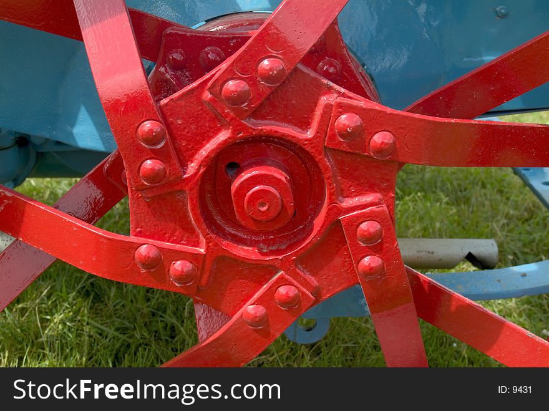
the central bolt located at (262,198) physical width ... 6.2 cm
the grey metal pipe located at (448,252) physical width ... 3.9 cm
